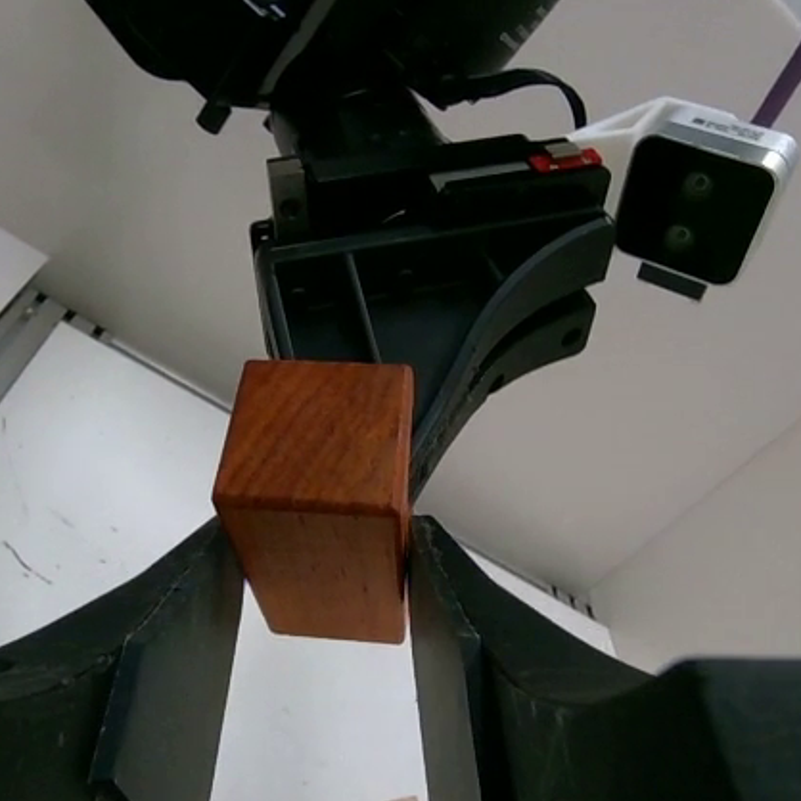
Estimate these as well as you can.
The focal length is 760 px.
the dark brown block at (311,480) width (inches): 1.2
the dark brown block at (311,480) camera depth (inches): 4.7
